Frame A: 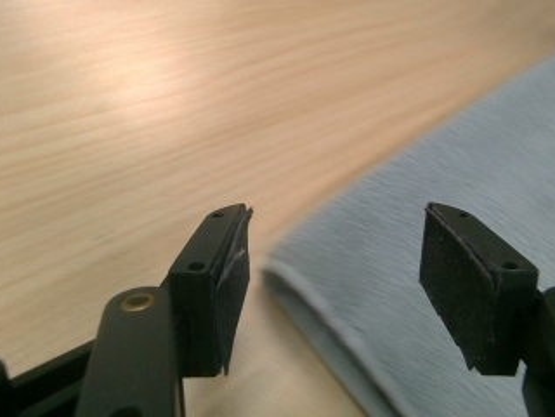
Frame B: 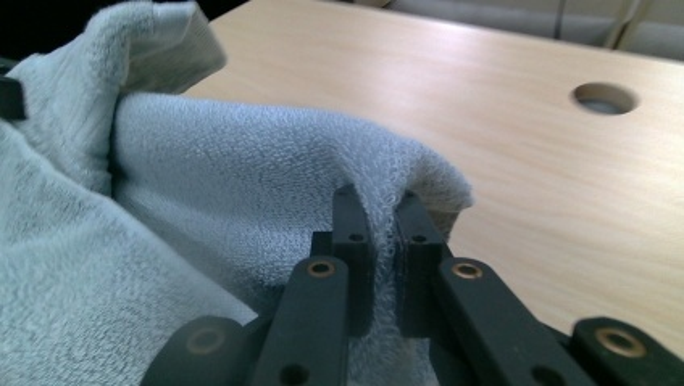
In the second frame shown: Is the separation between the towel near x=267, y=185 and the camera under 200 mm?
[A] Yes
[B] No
A

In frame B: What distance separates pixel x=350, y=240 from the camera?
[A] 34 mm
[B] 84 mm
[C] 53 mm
B

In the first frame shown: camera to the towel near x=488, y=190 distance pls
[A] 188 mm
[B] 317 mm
A

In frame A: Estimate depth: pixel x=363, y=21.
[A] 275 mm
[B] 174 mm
A

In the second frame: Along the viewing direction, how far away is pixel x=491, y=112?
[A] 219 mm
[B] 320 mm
B

